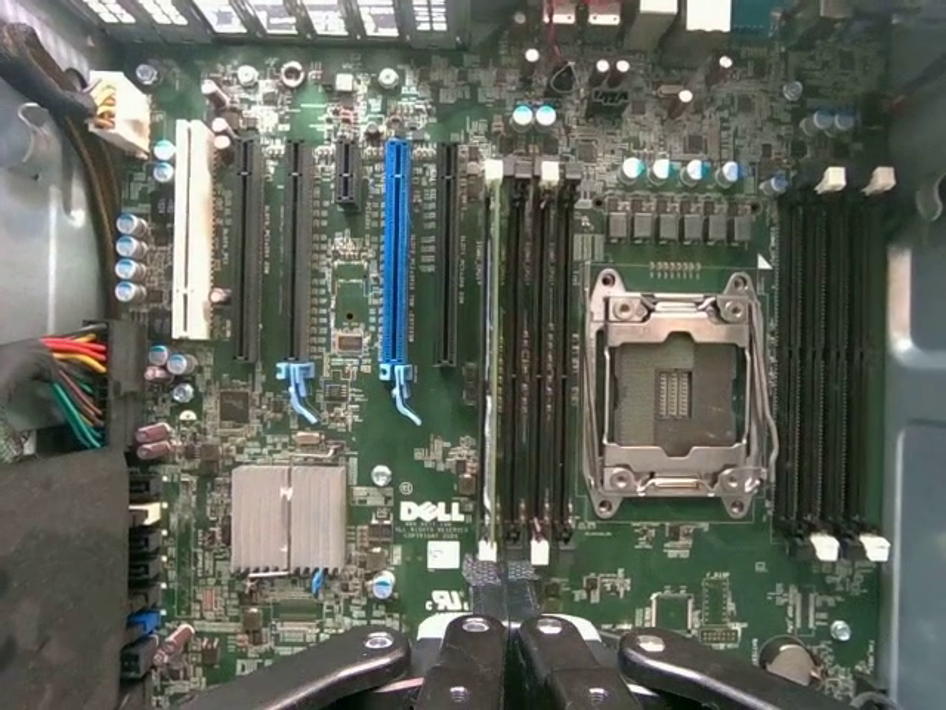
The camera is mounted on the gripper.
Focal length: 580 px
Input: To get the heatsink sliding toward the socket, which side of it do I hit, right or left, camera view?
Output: left
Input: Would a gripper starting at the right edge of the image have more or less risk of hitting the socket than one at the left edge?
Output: more
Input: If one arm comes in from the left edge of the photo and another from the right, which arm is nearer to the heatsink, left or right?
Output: left
